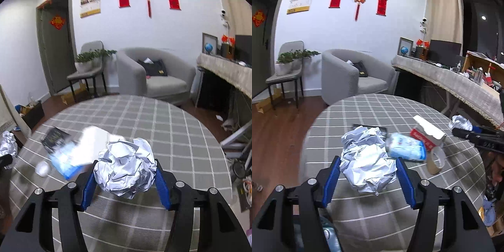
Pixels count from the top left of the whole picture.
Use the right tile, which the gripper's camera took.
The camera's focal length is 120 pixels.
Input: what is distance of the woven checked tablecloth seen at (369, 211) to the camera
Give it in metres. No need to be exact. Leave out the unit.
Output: 0.13
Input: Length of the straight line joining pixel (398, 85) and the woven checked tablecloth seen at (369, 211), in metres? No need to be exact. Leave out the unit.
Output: 1.64
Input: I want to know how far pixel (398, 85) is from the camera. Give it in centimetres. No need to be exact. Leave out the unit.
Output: 159
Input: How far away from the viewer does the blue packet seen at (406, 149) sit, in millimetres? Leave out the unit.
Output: 209
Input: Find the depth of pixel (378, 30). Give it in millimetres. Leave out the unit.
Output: 1248
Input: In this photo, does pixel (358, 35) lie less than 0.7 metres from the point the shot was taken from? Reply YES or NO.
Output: NO
